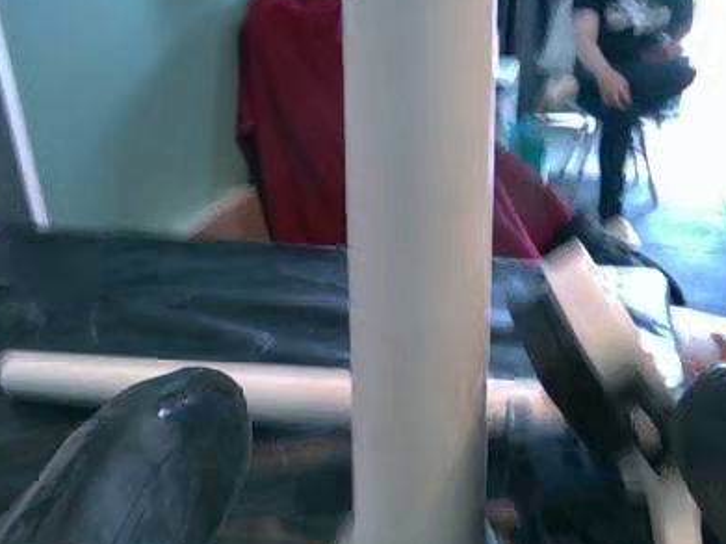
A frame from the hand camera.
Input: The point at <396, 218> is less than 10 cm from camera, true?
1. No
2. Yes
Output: 1.
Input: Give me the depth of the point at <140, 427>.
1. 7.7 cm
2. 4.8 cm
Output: 1.
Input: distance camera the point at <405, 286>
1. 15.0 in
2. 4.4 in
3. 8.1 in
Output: 3.
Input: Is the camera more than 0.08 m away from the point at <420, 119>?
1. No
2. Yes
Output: 2.
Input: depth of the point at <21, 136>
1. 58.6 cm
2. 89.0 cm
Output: 2.
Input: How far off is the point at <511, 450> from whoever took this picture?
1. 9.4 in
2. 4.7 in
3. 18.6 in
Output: 1.
